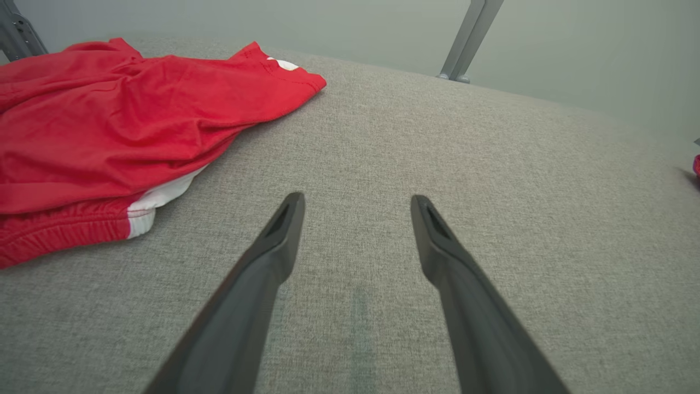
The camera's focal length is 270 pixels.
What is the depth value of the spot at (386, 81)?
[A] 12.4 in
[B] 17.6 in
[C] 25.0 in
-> A
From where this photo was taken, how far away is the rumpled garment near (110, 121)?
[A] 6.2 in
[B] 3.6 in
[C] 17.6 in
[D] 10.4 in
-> A
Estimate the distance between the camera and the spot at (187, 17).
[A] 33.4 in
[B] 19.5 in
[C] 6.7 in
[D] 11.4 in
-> B
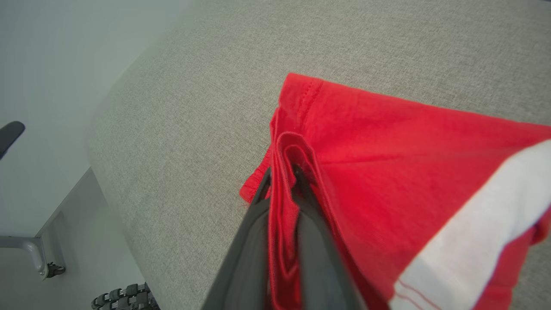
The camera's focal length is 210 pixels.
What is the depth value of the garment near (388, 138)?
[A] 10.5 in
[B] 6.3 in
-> B
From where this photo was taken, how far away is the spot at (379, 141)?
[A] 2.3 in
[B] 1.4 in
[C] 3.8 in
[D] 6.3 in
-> D
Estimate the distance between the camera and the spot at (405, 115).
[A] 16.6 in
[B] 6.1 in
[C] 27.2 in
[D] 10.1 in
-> B
